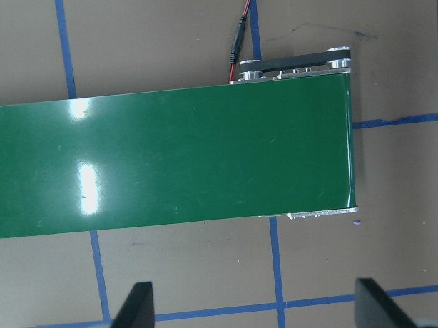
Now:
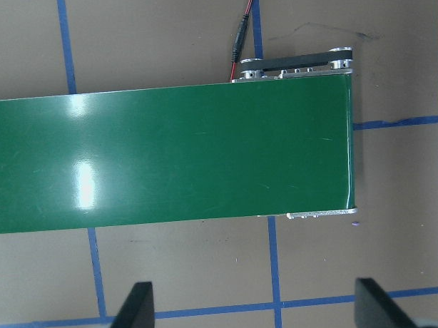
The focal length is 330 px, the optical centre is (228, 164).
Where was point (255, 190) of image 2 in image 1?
[255, 191]
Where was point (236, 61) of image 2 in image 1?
[235, 63]
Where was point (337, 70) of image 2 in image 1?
[336, 69]
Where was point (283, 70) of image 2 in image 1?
[282, 71]
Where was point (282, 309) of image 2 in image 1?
[285, 310]
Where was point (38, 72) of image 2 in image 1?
[38, 77]
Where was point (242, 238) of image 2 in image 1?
[244, 239]
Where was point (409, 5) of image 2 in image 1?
[407, 3]
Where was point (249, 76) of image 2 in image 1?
[248, 77]
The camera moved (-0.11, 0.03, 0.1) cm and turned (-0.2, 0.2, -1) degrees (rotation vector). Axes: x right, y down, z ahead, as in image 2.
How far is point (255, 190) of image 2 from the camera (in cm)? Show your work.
Same point in image 1: (255, 191)
Lens distortion: small
Without the rotation = (255, 191) rotated by (0.2, -0.2, 1) degrees = (253, 190)
Parallax in x = 253 - 255 = -2 px, too small to triangulate
Depth by eye ≈ 37.1 cm
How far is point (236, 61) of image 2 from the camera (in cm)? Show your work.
Same point in image 1: (235, 63)
Lens distortion: small
Without the rotation = (235, 63) rotated by (0.2, -0.2, 1) degrees = (236, 62)
Parallax in y = 62 - 61 = 1 px, too small to triangulate
Depth by eye ≈ 41.8 cm
